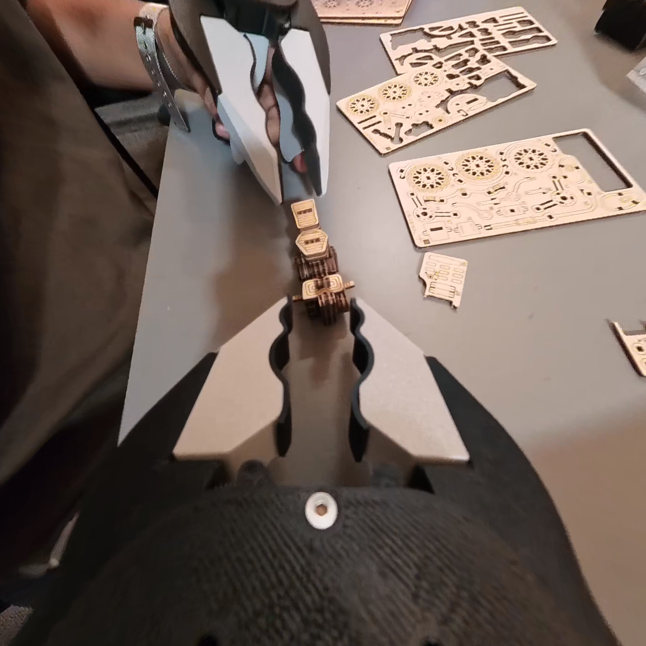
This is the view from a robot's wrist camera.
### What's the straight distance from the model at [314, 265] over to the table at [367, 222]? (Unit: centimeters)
~7.8 centimeters

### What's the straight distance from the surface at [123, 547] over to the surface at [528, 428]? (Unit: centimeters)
~17.2 centimeters

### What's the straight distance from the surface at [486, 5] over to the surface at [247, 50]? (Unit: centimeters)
~37.1 centimeters

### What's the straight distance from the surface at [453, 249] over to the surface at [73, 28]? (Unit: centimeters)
~40.0 centimeters

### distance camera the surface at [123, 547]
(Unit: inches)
~1.9 inches

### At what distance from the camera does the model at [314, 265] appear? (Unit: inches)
~6.3 inches

